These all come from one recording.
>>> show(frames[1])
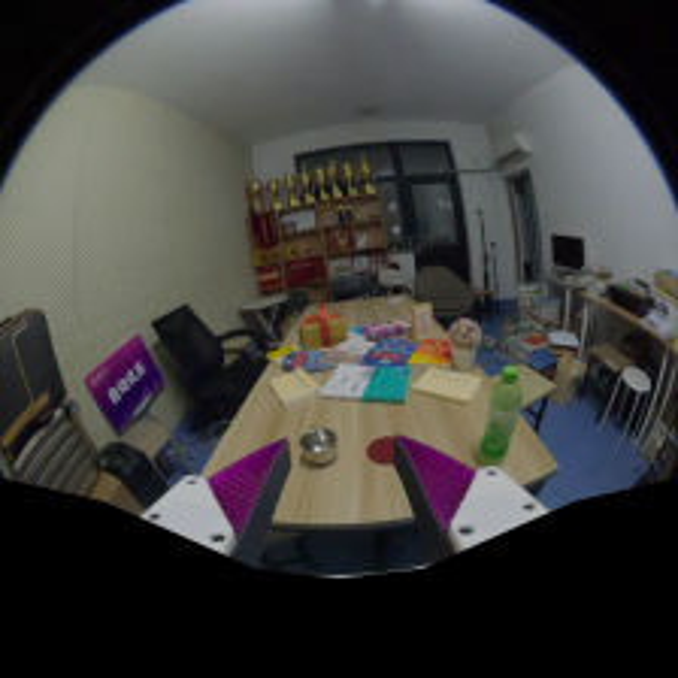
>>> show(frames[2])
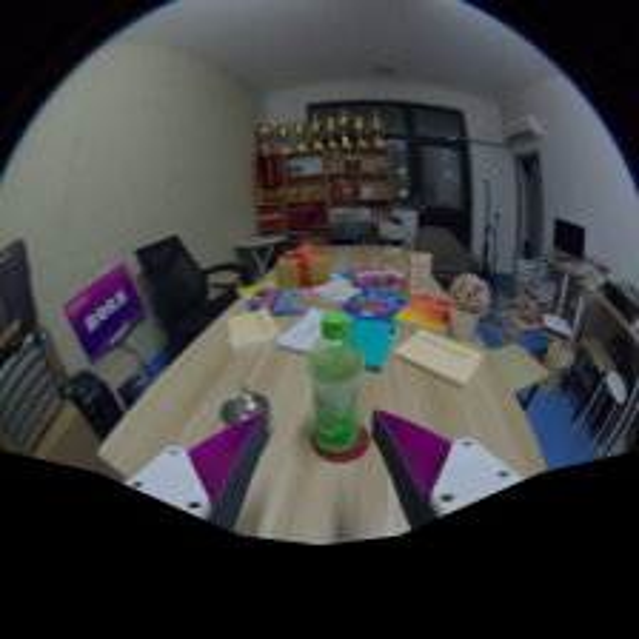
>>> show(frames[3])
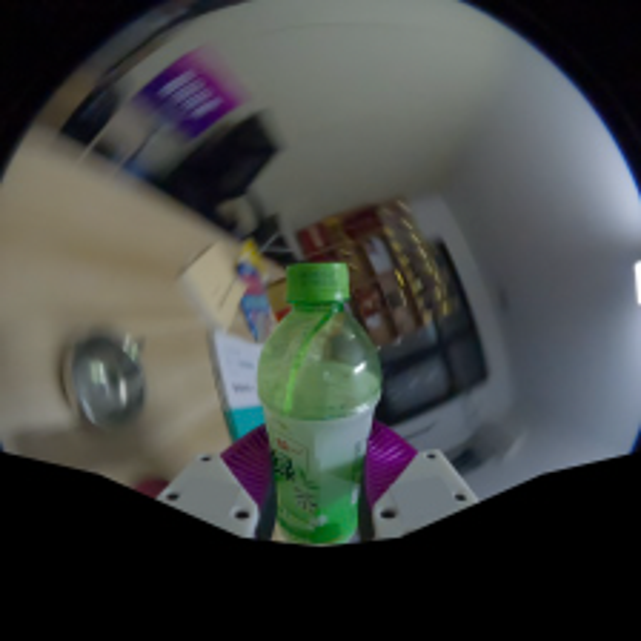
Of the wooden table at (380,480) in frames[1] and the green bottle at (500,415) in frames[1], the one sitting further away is the wooden table.
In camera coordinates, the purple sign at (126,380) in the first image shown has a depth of 1.1 meters.
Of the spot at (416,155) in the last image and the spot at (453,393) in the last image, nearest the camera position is the spot at (416,155) in the last image.
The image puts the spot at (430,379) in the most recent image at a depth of 3.4 meters.
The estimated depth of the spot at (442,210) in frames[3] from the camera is 3.3 meters.
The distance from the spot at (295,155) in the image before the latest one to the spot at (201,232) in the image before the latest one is 2.0 meters.
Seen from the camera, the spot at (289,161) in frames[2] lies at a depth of 3.1 meters.
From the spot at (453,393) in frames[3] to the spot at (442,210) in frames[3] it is 2.8 meters.
